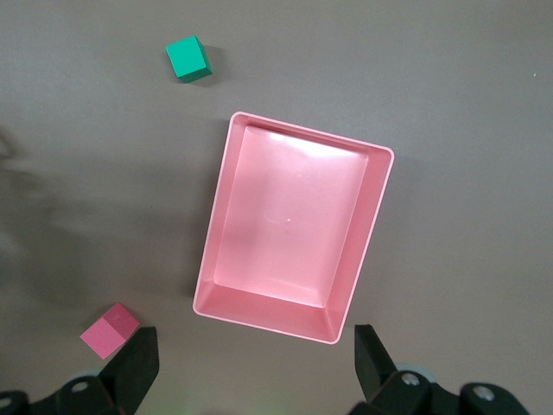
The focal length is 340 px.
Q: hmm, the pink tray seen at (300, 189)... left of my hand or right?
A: Easy: right.
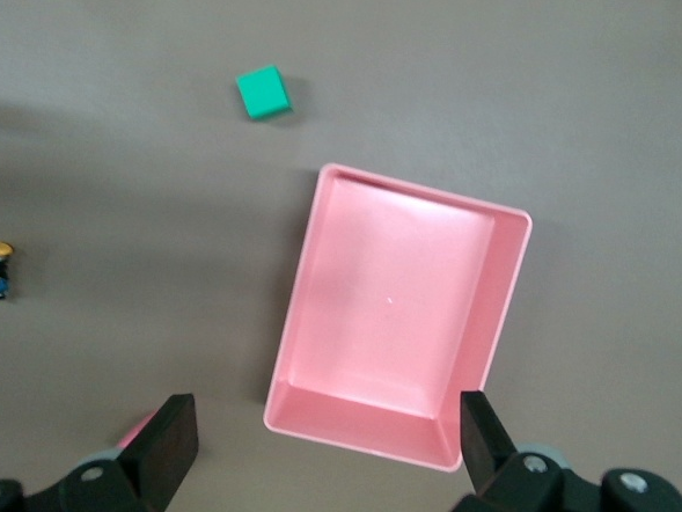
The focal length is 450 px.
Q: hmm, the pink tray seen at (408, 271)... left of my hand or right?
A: Easy: right.
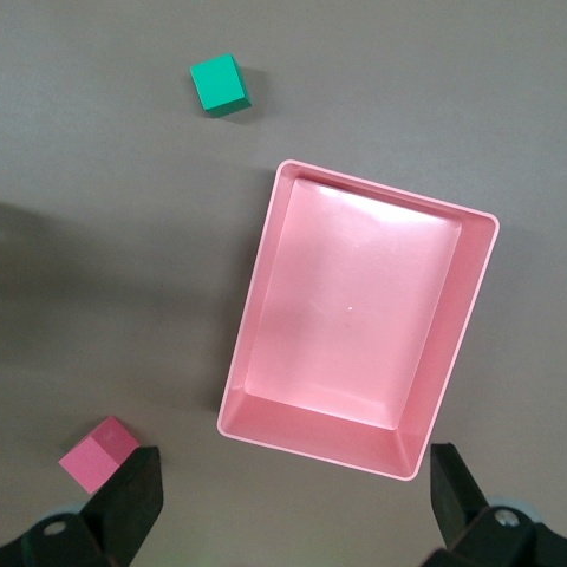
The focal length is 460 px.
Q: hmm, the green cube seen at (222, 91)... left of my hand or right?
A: Easy: left.
